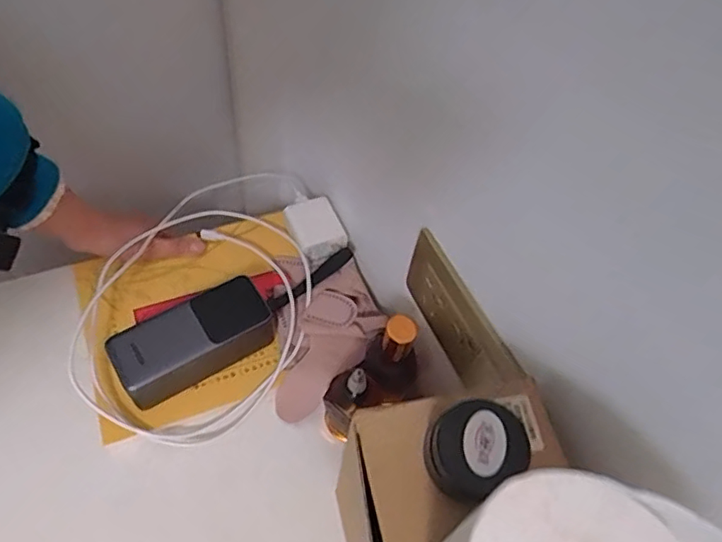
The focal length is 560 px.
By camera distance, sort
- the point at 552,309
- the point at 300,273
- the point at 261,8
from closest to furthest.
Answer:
the point at 552,309
the point at 261,8
the point at 300,273

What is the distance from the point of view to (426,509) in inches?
11.11

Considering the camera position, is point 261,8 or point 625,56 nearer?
point 625,56

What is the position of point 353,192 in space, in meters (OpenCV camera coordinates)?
(-0.008, -0.076, 0.544)

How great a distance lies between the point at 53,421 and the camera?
452 mm

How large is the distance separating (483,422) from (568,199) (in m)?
0.118

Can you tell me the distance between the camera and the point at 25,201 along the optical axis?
0.438m

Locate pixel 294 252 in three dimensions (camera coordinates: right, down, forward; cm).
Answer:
(-6.6, -1.8, 54.9)

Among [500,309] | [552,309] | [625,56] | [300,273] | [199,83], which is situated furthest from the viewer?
[199,83]

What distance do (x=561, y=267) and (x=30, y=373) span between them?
0.436 m

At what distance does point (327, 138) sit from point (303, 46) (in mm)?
88

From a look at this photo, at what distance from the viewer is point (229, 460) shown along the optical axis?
18.13 inches

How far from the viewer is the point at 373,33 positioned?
14.99 inches

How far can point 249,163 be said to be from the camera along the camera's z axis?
65.7 cm

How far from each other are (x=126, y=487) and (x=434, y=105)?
1.217 feet

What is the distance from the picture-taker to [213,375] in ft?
1.599

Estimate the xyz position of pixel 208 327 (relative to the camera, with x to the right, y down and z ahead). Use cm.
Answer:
(-12.7, 4.7, 45.9)

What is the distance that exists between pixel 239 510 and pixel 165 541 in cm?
5.9

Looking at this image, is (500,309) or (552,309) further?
(500,309)

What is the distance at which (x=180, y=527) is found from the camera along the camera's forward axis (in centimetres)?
43.2

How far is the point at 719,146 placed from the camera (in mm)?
177

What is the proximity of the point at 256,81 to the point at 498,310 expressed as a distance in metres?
0.331

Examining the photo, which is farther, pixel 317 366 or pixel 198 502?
pixel 317 366
